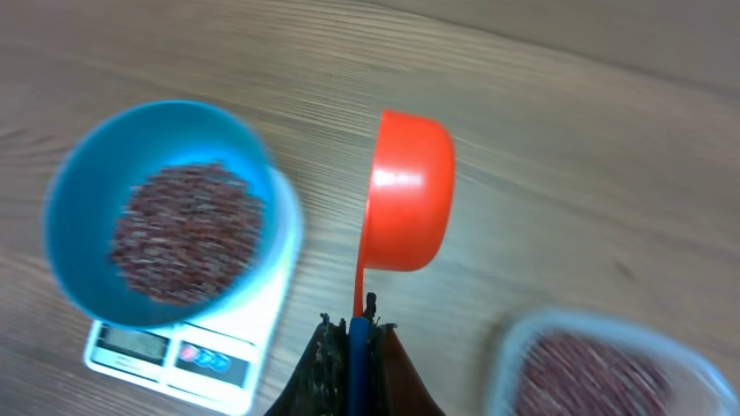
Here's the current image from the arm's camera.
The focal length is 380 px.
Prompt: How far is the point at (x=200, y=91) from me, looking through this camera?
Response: 40 cm

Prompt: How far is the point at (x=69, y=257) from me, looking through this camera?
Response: 27 cm

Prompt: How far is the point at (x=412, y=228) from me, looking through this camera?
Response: 13 cm

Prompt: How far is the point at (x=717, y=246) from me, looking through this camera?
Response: 35 cm

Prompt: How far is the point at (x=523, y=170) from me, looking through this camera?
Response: 37 cm

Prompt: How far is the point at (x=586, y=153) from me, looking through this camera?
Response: 37 cm

